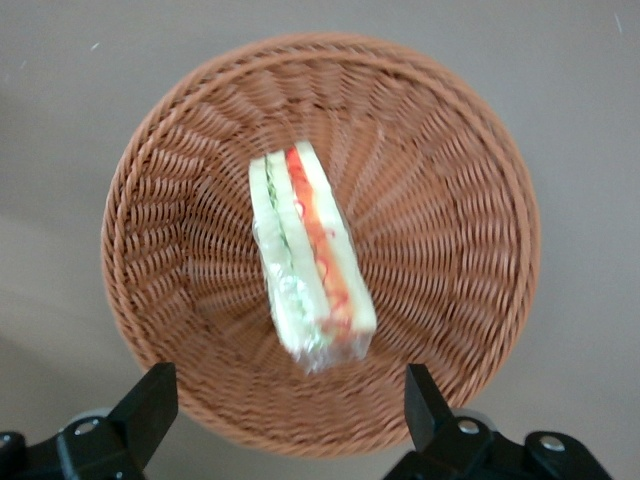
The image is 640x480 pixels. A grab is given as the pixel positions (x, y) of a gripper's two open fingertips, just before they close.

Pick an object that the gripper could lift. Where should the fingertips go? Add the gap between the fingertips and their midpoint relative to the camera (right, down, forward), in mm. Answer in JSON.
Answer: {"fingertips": [[258, 323], [384, 277]], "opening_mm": 75, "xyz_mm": [-1, 31, 214]}

